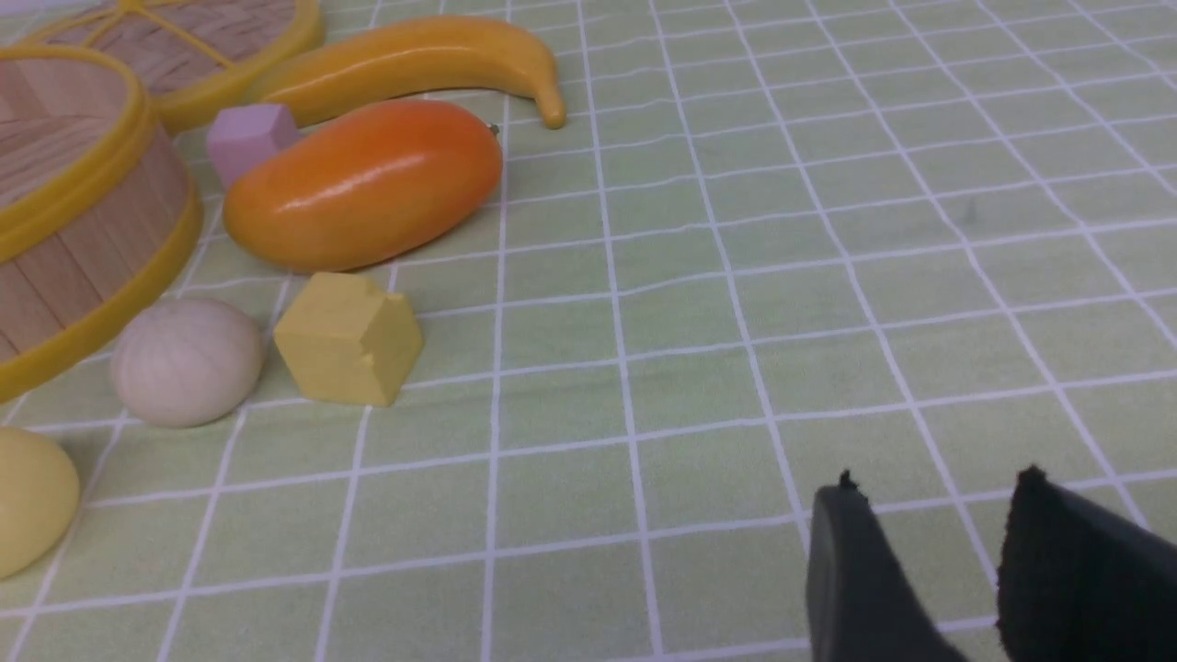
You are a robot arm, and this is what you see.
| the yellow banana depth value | 46 cm |
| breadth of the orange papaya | 6 cm |
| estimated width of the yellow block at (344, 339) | 5 cm |
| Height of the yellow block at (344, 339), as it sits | 3 cm |
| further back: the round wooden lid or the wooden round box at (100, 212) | The round wooden lid |
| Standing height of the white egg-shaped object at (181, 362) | 3 cm |
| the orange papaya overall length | 12 cm |
